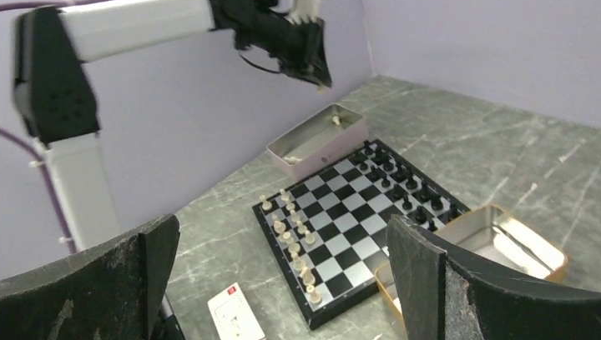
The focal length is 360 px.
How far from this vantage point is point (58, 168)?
384 millimetres

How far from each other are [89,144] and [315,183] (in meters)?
0.390

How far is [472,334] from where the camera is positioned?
77 millimetres

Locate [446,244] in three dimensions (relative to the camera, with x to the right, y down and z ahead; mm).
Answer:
(43, 22, 107)

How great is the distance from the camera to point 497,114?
27.12 inches

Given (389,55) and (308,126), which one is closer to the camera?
(308,126)

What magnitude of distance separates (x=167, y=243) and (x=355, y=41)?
883 millimetres

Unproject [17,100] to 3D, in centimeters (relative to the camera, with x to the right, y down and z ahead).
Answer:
(-29.8, -7.4, 37.5)

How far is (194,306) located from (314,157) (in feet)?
1.116

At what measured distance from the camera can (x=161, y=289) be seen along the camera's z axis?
130 millimetres

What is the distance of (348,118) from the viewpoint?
81.5cm

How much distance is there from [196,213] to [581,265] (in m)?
0.648

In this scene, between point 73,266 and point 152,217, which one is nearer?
point 73,266

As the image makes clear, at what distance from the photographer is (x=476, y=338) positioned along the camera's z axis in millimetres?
76

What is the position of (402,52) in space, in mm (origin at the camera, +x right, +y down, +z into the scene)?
(240, -277, 860)

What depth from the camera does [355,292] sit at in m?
0.483

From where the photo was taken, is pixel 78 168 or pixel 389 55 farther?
pixel 389 55

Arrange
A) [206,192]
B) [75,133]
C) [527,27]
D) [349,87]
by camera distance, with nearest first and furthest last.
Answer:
1. [75,133]
2. [527,27]
3. [206,192]
4. [349,87]

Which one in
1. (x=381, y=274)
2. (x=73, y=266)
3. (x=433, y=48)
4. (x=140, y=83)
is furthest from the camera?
(x=433, y=48)

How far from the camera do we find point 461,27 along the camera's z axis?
0.697 m

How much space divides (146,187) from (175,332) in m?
0.333

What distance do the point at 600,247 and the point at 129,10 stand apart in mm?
621

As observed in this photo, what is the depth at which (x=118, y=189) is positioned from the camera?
726 mm
